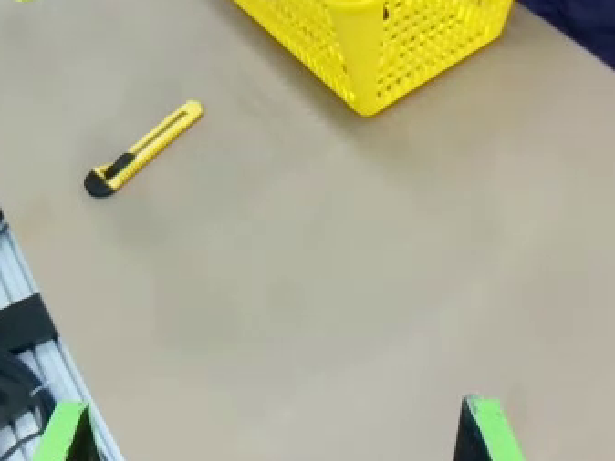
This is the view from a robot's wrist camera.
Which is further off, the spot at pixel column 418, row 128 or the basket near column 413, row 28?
I'd go with the spot at pixel column 418, row 128.
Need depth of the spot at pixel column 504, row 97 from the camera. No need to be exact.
Depth: 608mm.
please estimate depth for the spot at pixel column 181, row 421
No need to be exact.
528mm or so.
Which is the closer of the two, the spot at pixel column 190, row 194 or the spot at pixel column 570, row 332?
Should be the spot at pixel column 570, row 332.
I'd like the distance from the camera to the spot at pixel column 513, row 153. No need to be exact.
I'd estimate 578mm.
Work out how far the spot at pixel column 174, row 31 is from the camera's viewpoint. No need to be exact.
It's 775mm away.
